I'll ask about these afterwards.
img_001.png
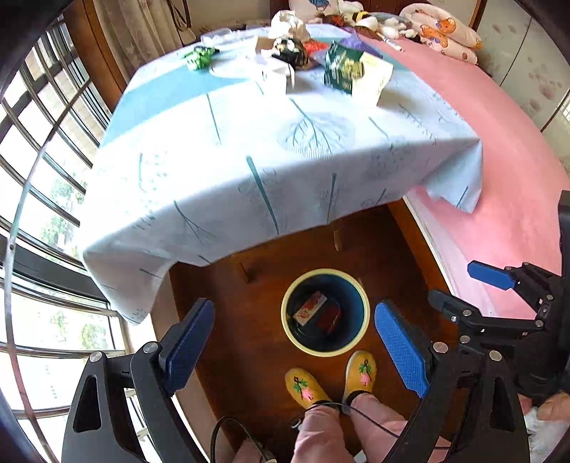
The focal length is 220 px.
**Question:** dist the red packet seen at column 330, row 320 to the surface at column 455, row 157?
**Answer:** 63.3 centimeters

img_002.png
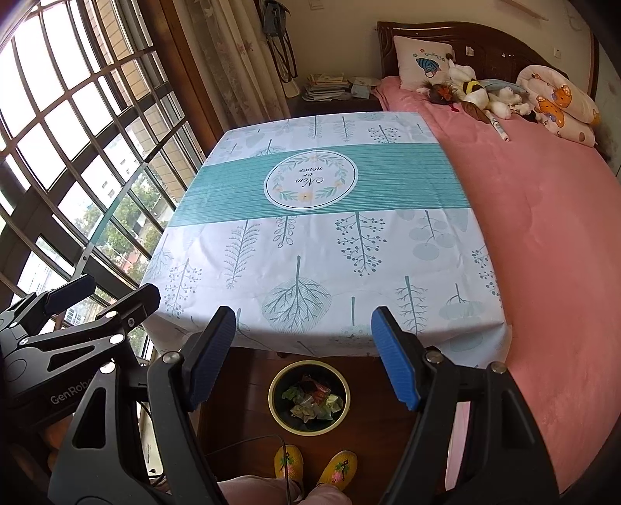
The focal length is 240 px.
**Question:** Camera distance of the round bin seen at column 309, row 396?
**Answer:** 69.4 centimeters

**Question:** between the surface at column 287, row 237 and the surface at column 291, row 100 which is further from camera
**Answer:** The surface at column 291, row 100

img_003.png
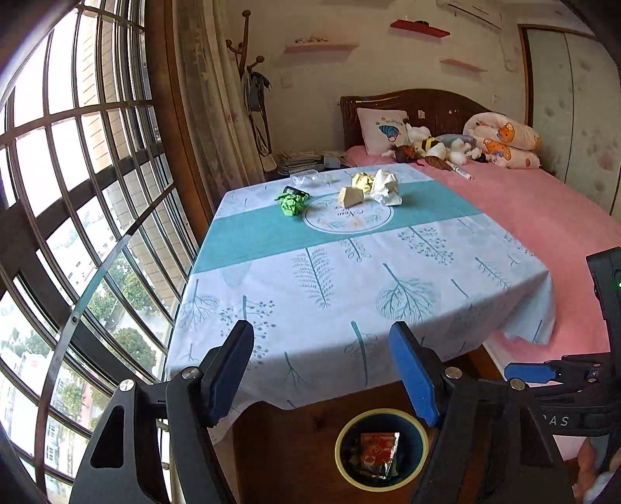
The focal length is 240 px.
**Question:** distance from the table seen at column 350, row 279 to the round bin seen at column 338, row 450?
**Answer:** 42.8 centimeters

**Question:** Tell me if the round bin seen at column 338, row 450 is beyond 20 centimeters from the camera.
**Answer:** Yep

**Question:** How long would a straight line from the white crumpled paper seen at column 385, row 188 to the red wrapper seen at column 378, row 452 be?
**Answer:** 70.5 centimeters

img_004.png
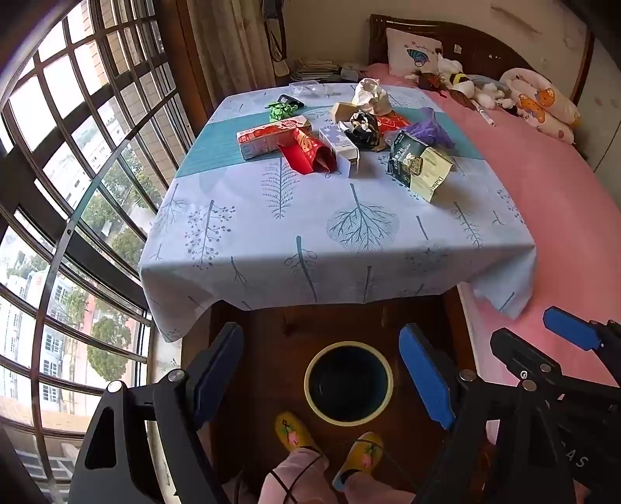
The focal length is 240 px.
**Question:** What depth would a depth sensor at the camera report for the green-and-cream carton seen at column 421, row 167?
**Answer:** 29.3 centimeters

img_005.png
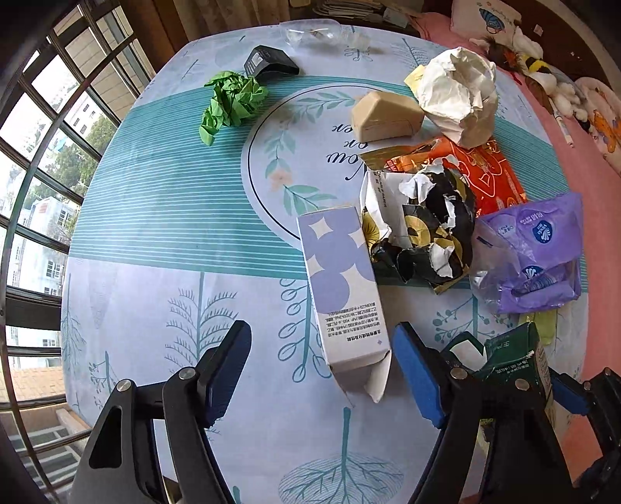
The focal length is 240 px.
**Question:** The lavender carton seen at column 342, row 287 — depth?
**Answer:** 12.7 centimeters

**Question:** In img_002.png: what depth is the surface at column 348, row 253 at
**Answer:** 37.6 centimeters

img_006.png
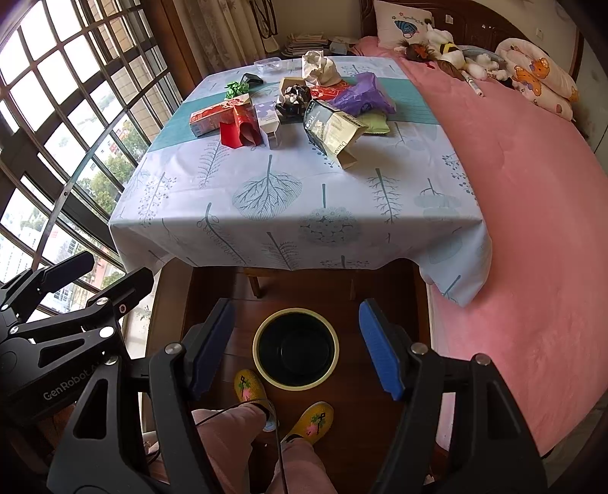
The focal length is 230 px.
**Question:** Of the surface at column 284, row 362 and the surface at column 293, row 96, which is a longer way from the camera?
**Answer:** The surface at column 284, row 362

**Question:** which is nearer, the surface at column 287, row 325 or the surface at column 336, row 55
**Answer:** The surface at column 287, row 325

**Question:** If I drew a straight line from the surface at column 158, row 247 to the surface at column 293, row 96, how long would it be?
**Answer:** 41.7 centimeters

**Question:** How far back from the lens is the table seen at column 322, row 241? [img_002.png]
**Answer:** 40.0 centimeters

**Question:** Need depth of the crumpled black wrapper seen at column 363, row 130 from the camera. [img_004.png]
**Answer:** 36.0 centimeters

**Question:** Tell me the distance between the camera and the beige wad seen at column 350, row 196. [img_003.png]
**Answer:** 52.8 centimeters

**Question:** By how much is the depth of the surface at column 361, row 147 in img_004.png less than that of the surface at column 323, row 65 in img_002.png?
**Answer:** 88.7 centimeters

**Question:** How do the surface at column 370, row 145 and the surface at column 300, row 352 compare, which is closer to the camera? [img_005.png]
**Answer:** The surface at column 300, row 352

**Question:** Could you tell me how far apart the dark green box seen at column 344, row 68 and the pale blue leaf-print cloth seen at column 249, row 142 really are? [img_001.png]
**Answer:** 17.1 centimeters

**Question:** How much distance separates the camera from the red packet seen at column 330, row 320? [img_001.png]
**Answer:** 73.4 centimeters

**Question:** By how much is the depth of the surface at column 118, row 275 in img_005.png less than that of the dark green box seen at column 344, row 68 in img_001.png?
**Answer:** 5.7 centimeters

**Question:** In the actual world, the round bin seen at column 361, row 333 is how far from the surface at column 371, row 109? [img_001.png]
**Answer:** 52.9 centimeters

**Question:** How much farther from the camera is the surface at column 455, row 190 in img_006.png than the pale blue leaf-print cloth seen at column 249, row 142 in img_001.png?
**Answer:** 5.7 centimeters

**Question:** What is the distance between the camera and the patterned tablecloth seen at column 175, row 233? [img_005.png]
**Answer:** 17.1 centimeters

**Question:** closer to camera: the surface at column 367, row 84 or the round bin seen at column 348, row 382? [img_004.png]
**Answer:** The surface at column 367, row 84

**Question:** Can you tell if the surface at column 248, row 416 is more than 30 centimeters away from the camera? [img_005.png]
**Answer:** Nope

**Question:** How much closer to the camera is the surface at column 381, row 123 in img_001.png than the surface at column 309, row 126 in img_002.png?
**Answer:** 41.8 centimeters

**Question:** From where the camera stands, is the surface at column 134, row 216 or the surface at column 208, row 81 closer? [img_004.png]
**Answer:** The surface at column 134, row 216

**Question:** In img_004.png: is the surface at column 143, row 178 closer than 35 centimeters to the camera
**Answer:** Nope

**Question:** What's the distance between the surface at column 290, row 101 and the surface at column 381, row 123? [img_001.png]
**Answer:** 12.6 centimeters

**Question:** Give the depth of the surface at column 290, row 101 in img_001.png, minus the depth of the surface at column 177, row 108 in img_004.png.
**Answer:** -44.0 centimeters

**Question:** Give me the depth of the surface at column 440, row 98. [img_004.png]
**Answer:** 87.8 centimeters

